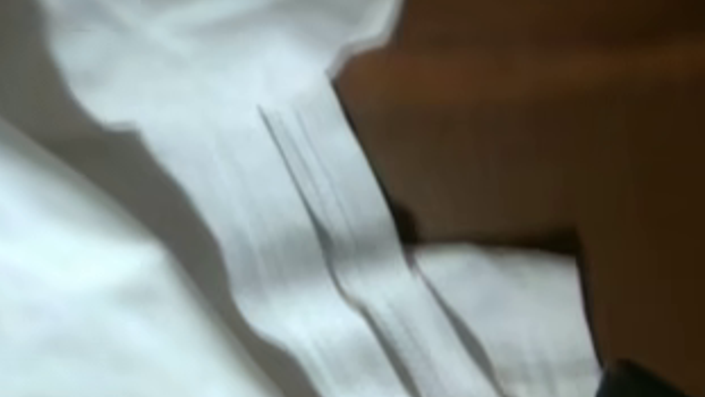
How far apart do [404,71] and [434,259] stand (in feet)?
0.18

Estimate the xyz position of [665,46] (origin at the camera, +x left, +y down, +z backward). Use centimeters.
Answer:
(-8.4, -4.1, -20.5)

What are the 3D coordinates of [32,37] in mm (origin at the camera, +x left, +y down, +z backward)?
(97, -49, -212)

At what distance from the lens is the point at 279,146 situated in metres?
0.21

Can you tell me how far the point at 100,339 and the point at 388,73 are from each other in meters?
0.12

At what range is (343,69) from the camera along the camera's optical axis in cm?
21.0

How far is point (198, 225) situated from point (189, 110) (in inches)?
1.38

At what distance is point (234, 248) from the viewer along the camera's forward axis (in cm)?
22.2

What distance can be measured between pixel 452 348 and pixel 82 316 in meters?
0.11

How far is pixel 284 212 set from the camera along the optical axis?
0.22 meters

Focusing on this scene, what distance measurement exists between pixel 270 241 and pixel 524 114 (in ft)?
0.27

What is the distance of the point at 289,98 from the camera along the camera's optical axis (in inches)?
8.35

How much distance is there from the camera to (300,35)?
20.8 cm

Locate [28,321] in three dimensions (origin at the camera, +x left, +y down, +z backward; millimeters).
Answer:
(104, 40, -230)

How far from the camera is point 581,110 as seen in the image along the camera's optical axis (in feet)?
0.69

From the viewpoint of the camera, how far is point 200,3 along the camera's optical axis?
207mm

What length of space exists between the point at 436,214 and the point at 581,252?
4.2 cm

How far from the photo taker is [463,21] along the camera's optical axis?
206 mm
